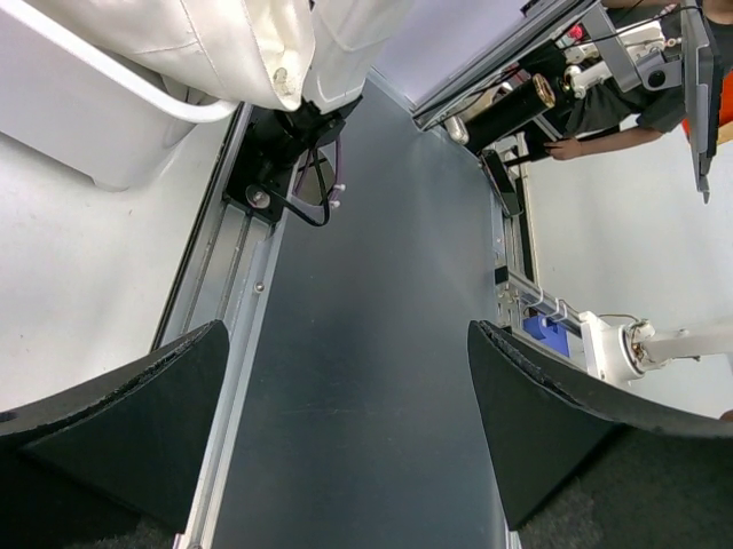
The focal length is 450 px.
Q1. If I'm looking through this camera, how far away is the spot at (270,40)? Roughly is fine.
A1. Approximately 0.30 meters.

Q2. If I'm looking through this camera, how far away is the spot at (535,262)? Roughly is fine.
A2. Approximately 2.70 meters.

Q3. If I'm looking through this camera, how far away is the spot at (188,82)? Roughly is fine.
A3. Approximately 0.29 meters.

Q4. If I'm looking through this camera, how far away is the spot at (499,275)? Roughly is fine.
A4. Approximately 0.81 meters.

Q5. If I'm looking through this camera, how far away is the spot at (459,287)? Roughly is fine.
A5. Approximately 0.73 meters.

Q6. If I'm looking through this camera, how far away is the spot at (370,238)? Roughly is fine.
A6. Approximately 0.62 meters.

